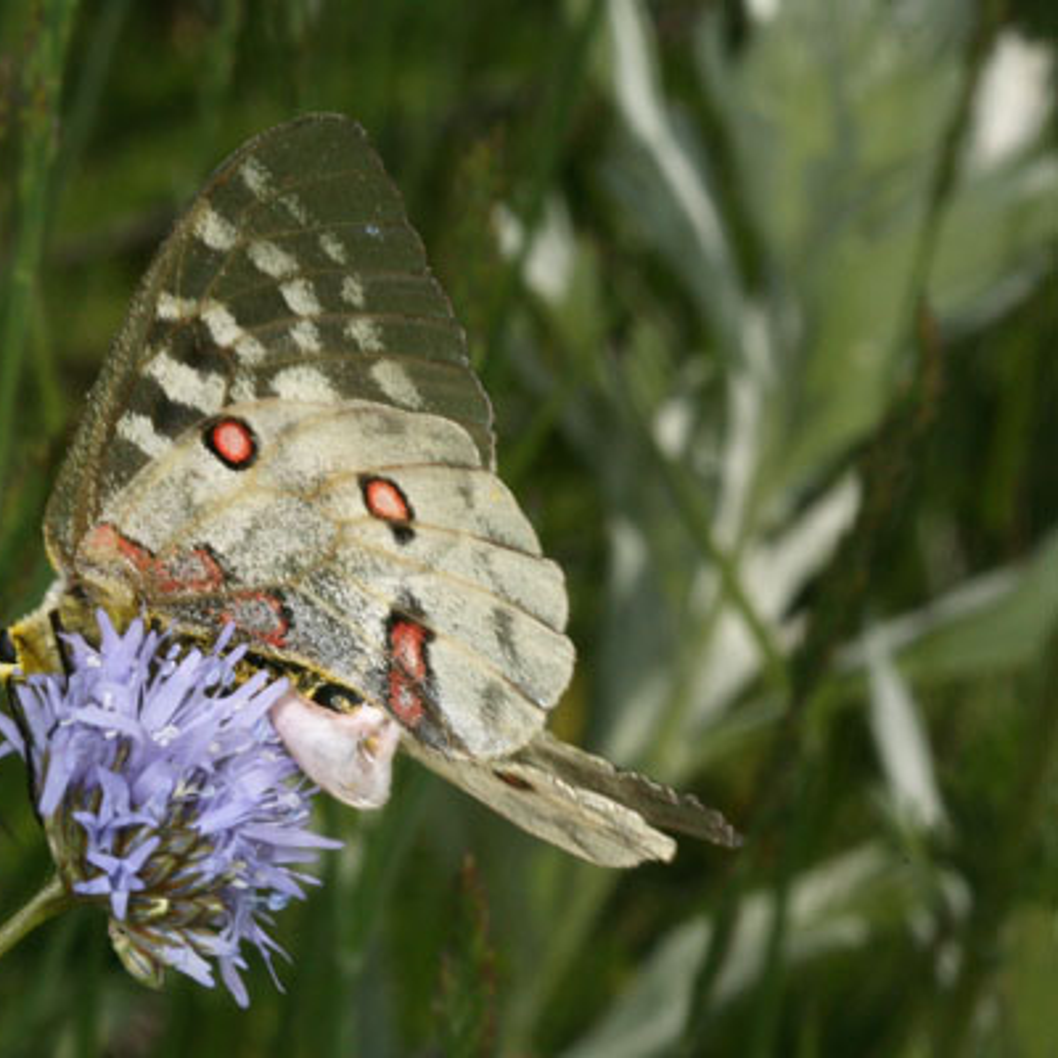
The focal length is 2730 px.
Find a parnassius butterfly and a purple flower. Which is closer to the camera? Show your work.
Parnassius butterfly: at (329, 501), depth ≈ 14.7 cm
Purple flower: at (165, 797), depth ≈ 12.3 cm
Compare the depths: 12.3 < 14.7
Closer: purple flower
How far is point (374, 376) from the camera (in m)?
0.149
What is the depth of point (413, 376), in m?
0.148
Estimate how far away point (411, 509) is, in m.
0.146
